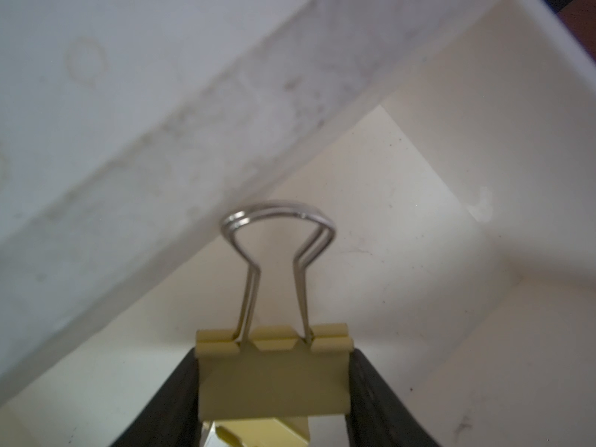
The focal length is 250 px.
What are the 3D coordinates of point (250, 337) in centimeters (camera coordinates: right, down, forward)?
(-1.7, 3.8, 8.9)

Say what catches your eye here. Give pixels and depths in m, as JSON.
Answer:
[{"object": "yellow clip", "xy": [271, 387], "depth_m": 0.088}]

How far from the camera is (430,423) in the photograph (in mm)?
163

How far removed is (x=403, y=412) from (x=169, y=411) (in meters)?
0.062

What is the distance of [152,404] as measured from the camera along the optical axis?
0.065 metres

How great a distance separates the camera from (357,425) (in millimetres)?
87

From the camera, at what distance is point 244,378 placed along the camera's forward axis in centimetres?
8.6

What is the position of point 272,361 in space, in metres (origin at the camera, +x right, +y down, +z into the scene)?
(-0.010, 0.045, 0.089)

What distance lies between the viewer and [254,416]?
8.7cm

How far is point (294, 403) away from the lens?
8.8 centimetres

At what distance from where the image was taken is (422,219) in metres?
0.144

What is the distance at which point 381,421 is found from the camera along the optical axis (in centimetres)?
6.8

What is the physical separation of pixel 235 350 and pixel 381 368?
4.90 inches

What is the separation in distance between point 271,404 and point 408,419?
0.045 m
